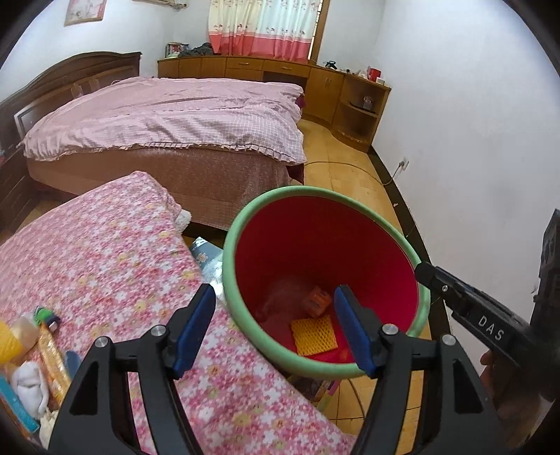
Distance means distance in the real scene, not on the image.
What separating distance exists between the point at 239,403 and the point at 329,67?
125.35 inches

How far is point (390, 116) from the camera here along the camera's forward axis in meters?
1.591

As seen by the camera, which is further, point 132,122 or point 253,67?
point 253,67

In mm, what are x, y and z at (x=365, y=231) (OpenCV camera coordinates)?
(133, 0, 306)

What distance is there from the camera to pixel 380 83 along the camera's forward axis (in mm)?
1707

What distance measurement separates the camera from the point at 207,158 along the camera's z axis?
2.120ft

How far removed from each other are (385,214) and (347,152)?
93.8 cm

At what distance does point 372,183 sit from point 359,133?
886mm

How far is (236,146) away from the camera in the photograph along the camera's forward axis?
2.078 ft

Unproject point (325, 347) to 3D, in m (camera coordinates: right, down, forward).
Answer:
(0.091, 0.219, 0.358)

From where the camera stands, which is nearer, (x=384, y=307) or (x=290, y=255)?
(x=384, y=307)

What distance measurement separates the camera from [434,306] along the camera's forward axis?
0.786m

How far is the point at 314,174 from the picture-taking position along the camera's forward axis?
1552 millimetres

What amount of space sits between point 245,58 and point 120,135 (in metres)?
2.414

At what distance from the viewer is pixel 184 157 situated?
0.645 m

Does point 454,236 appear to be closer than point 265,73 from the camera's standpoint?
Yes

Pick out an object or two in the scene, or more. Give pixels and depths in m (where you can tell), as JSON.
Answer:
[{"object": "orange packet", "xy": [53, 364]}, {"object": "pink floral table", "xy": [105, 263], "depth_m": 0.187}, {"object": "pink cover", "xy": [168, 116], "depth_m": 0.699}, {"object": "yellow cup", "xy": [9, 341]}, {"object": "small orange box", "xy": [317, 301], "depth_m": 0.400}]

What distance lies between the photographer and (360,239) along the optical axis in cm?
31.7
